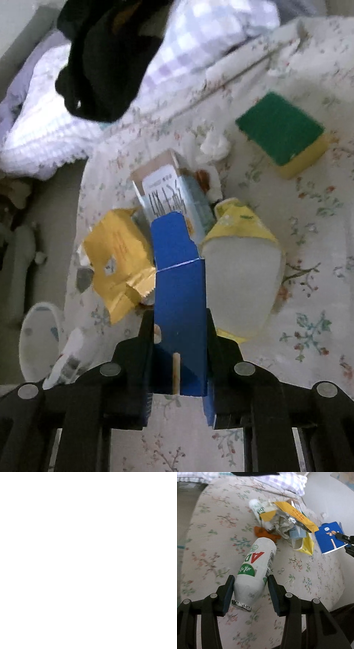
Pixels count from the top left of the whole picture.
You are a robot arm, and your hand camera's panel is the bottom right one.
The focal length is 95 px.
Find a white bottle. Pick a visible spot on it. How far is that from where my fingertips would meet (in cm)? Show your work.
Where the fingertips would meet: pixel (251, 577), depth ≈ 13.1 cm
White bottle: pixel (256, 572), depth ≈ 10.4 cm
Ahead = object depth − fingertip depth = 10.4 − 13.1 = -2.7 cm
Right of the fingertips ≈ 0.5 cm
Down from the fingertips ≈ -1.3 cm
Distance = √(ahead² + right² + down²) = √((-2.7)² + 0.5² + (-1.3)²) = 3.0 cm
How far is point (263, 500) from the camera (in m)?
0.314
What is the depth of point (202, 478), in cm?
35.3
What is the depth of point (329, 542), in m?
0.176
